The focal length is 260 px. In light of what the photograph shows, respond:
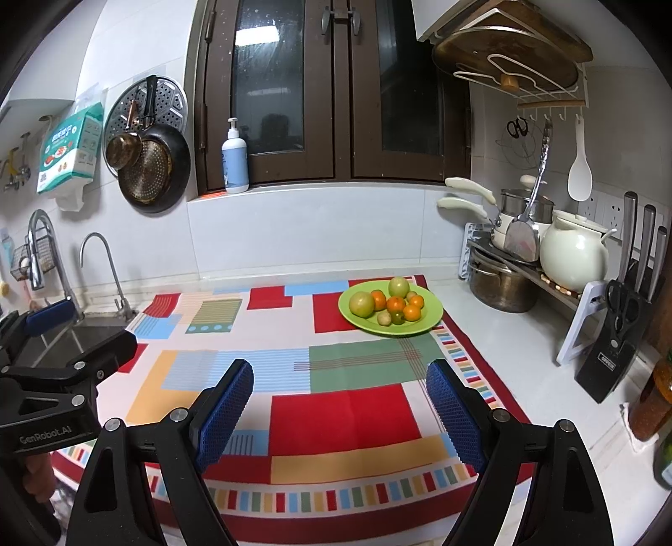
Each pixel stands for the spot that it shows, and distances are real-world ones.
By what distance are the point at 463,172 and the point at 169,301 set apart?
2.918 feet

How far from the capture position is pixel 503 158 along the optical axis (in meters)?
0.54

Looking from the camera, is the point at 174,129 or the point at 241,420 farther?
the point at 174,129

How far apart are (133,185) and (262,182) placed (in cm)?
34.0

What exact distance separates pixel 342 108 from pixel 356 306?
1.602 ft

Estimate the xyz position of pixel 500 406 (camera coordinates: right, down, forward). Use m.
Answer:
(0.233, 0.171, 0.294)

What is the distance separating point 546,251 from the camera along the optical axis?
36.6 cm

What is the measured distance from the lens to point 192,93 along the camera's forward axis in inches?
17.30

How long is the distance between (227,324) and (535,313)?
2.377 feet

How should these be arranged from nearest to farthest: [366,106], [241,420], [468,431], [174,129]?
[468,431]
[241,420]
[174,129]
[366,106]

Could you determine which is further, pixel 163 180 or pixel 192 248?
pixel 192 248

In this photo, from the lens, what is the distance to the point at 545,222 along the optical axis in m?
0.43

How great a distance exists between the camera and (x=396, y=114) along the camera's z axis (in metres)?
0.56

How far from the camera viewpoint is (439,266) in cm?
67.2

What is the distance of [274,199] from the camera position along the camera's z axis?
1.831 ft

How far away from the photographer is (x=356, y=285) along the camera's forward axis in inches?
24.07

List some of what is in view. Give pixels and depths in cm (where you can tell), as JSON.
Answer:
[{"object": "knife block", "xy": [600, 376]}, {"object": "colourful patchwork cloth", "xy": [336, 378], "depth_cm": 37.4}, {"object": "white jar", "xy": [573, 251]}, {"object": "green plate", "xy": [428, 323], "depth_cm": 46.8}]

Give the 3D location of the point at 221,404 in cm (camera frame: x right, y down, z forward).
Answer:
(-4.1, 4.0, 7.7)
